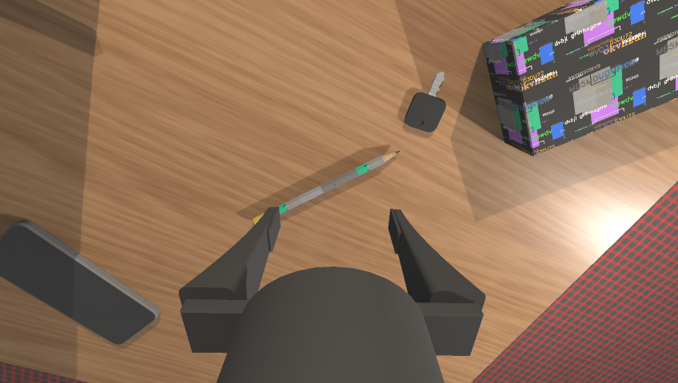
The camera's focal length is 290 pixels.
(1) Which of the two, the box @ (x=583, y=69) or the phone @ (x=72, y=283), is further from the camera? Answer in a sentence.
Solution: I'd go with the phone.
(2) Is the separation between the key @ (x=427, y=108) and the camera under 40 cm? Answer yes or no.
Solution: yes
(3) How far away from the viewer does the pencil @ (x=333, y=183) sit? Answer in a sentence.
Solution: The depth is 25.5 cm.
